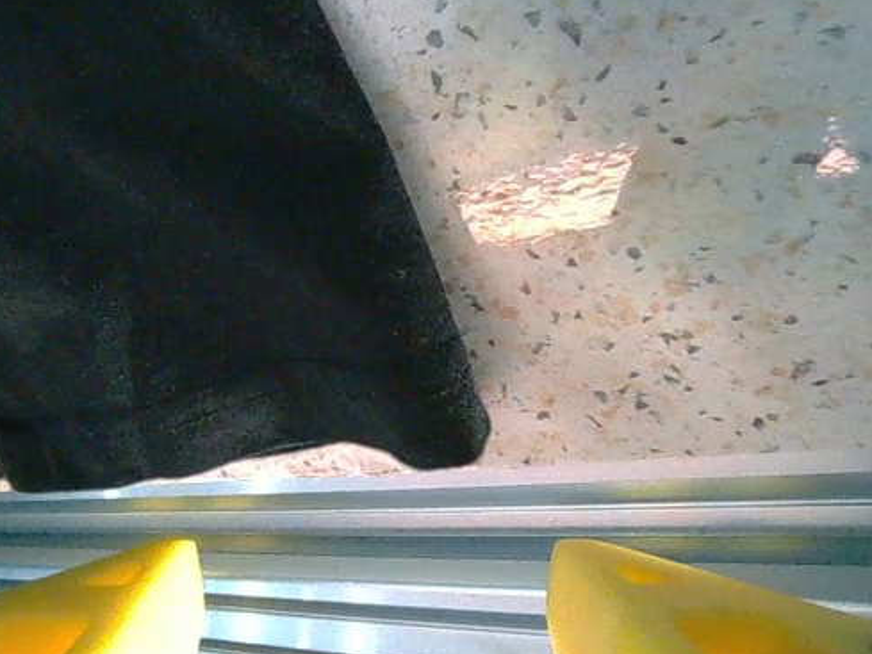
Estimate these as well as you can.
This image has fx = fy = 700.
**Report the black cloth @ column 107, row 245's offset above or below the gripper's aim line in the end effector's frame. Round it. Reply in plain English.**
In the gripper's frame, the black cloth @ column 107, row 245 sits relative to its pointing line, up or down, at 2 cm up.

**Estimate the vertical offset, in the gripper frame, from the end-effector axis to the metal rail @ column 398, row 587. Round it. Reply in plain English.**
In the gripper frame, the vertical correction needed to align with the metal rail @ column 398, row 587 is 8 cm down.

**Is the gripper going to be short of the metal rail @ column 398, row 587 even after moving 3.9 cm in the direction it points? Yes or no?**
yes

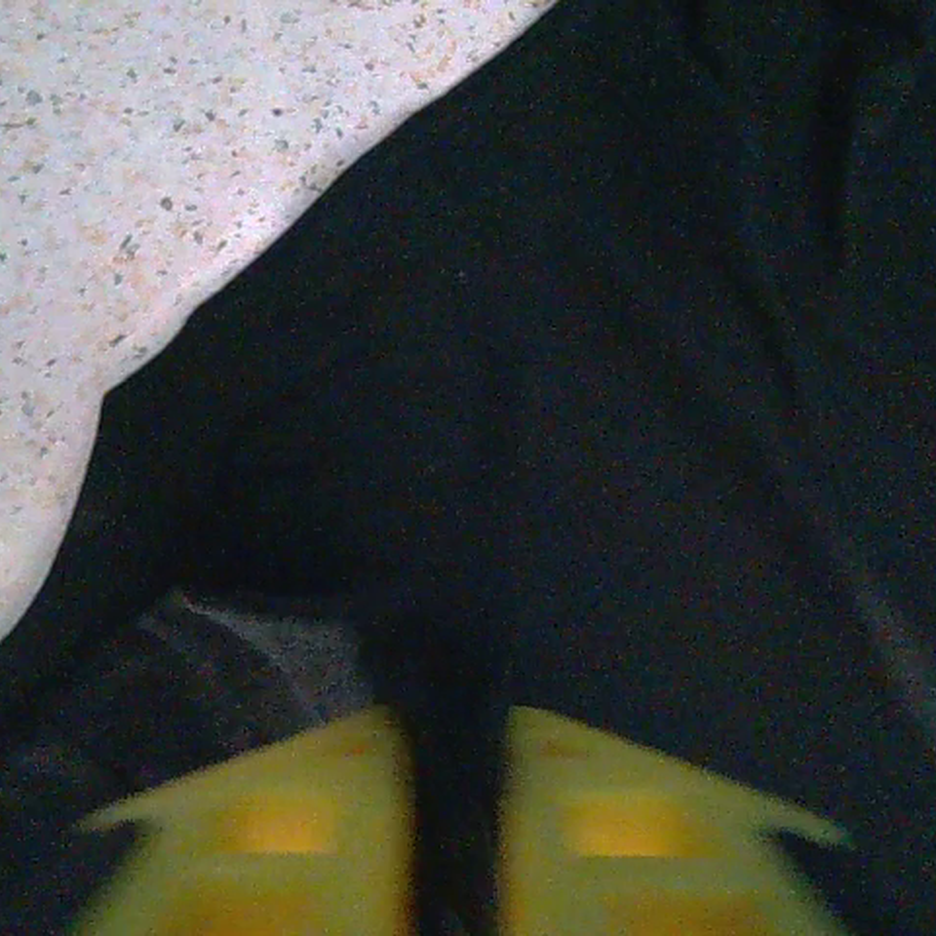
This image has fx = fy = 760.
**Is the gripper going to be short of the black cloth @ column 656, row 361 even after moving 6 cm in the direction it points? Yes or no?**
yes

